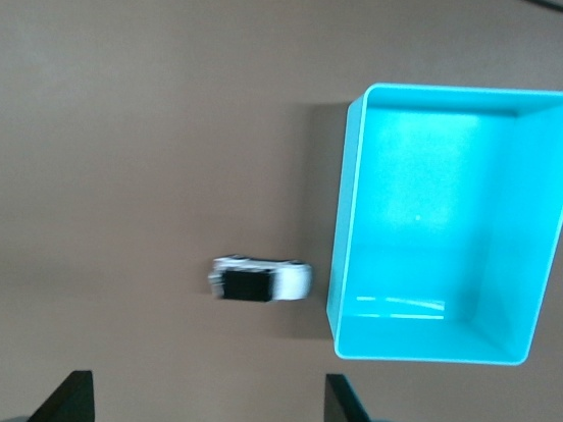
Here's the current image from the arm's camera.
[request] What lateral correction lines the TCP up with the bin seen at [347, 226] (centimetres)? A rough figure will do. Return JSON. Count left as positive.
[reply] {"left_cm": -14}
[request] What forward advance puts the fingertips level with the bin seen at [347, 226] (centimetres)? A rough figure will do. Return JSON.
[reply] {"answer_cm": 30}
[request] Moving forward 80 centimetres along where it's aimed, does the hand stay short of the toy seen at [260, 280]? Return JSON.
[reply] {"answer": false}
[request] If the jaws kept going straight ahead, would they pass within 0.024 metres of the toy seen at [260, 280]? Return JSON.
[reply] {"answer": false}
